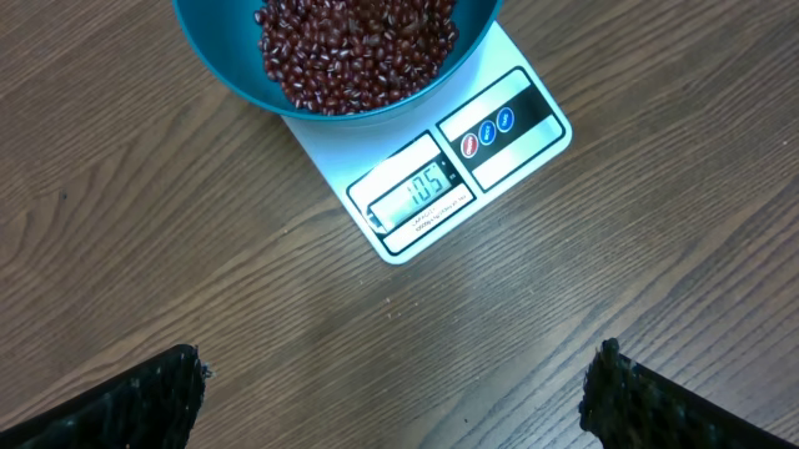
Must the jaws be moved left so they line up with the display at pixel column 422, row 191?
No.
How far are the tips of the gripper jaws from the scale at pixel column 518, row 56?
About 23.6 cm.
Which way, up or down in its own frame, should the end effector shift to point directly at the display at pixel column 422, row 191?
Down.
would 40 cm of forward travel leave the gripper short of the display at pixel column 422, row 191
No.
